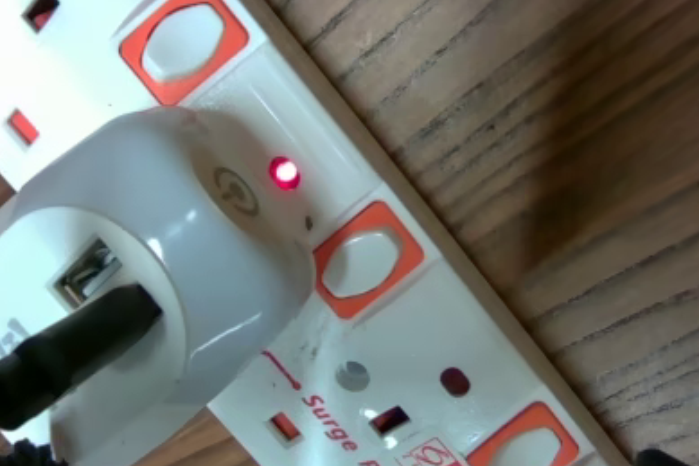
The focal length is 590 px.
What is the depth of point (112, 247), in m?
0.089
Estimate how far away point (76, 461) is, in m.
0.101
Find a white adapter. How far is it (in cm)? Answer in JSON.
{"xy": [146, 213], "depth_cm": 8.7}
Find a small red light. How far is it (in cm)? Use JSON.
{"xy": [283, 168], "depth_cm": 11.4}
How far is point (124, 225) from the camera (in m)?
0.087
